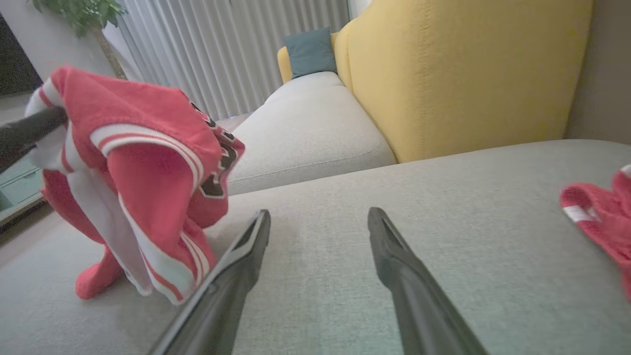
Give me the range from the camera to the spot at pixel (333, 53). I'd estimate 242.3 cm.
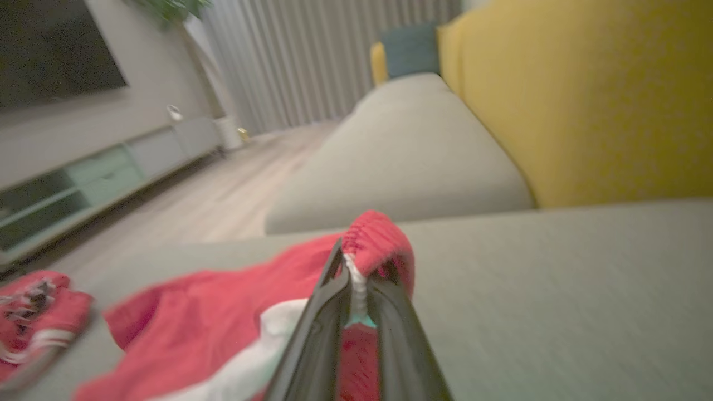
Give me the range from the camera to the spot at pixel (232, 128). I'd estimate 320.6 cm.
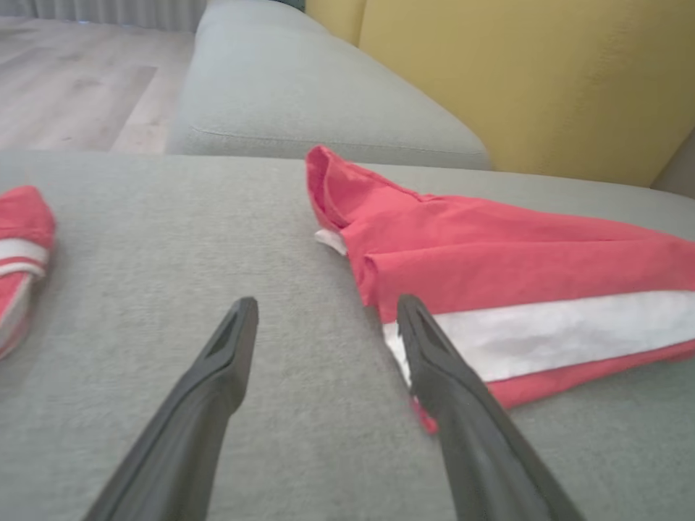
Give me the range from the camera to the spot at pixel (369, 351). I'd estimate 18.1 cm.
